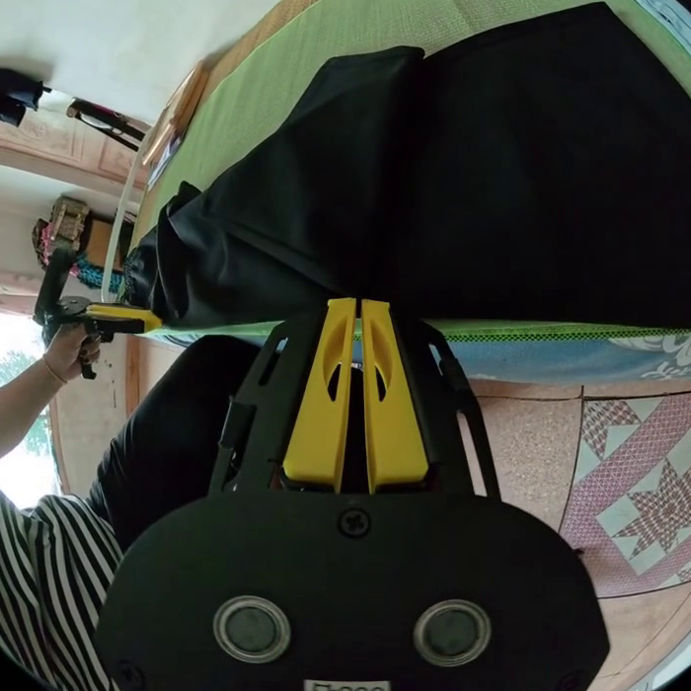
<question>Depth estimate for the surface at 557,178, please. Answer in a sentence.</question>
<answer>The depth of the surface at 557,178 is 13.6 cm.</answer>
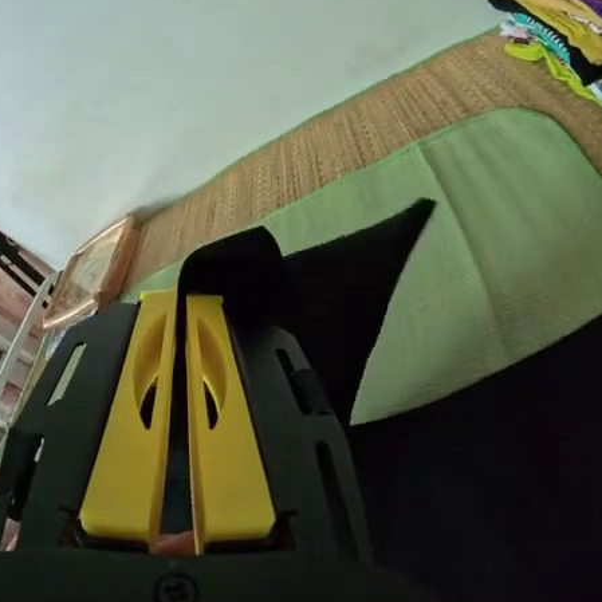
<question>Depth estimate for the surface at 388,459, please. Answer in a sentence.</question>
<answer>The depth of the surface at 388,459 is 40.9 cm.</answer>
